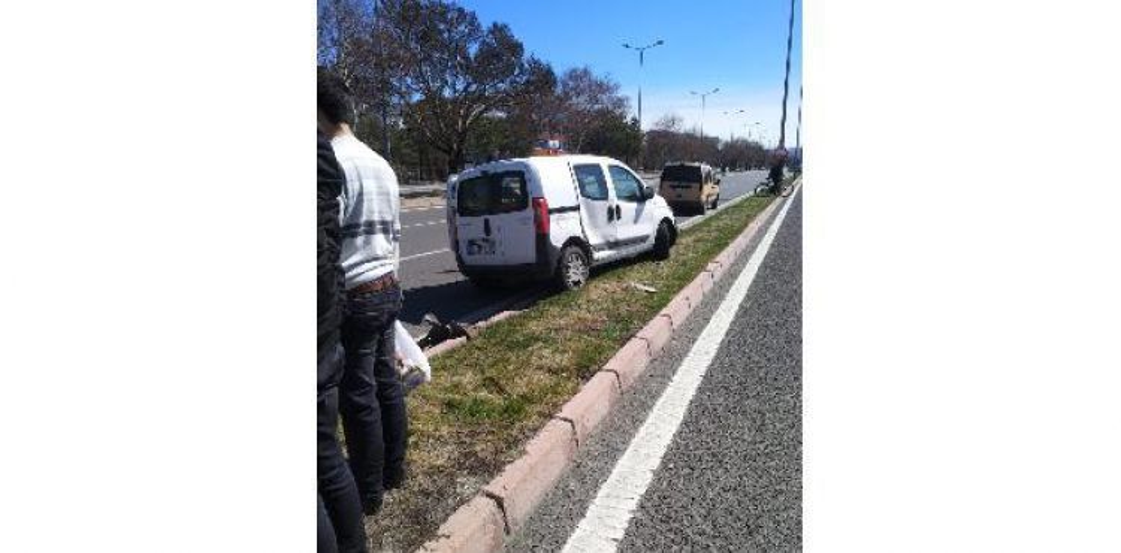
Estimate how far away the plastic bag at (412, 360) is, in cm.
296.5
